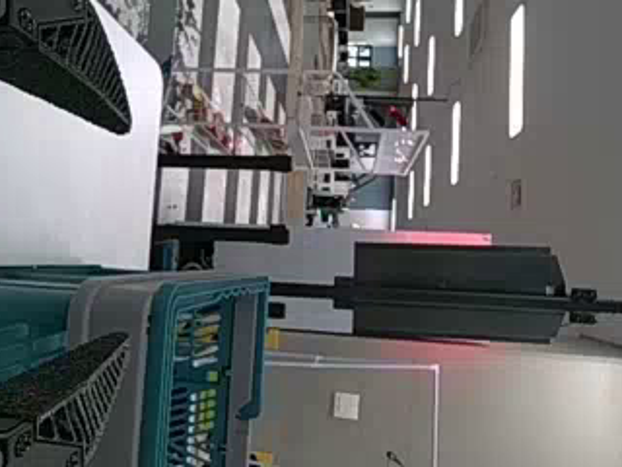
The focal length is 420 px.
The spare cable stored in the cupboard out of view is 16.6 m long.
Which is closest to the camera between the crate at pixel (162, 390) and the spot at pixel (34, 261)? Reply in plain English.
The crate at pixel (162, 390) is closest.
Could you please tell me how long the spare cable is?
16.6 m
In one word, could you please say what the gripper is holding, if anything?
Nothing
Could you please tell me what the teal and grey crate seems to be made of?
It seems to be made of plastic.
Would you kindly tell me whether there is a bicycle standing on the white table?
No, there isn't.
